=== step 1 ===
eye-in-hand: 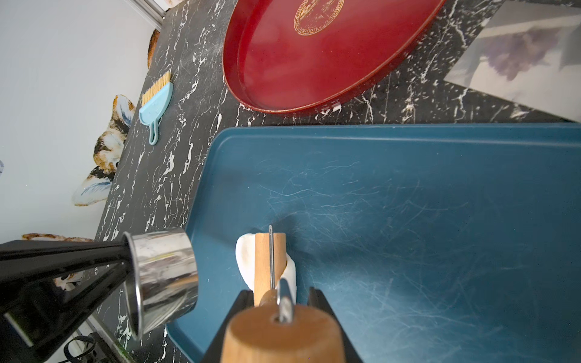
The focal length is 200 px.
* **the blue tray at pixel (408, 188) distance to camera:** 165 mm
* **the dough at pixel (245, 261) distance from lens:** 220 mm
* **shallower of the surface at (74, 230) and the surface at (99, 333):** the surface at (99, 333)
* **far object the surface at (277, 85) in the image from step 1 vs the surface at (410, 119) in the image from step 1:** the surface at (277, 85) in the image from step 1
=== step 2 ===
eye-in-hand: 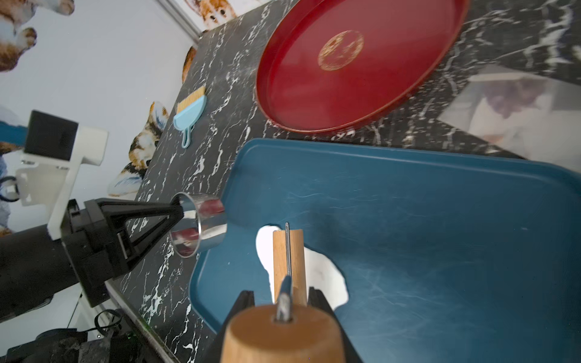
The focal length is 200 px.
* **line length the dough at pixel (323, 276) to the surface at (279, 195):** 120 mm
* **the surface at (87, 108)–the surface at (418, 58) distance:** 709 mm
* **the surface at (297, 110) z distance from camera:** 336 mm
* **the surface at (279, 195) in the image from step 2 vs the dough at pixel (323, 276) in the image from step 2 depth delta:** 72 mm
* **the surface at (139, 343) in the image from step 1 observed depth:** 301 mm
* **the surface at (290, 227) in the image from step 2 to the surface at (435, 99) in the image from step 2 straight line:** 222 mm
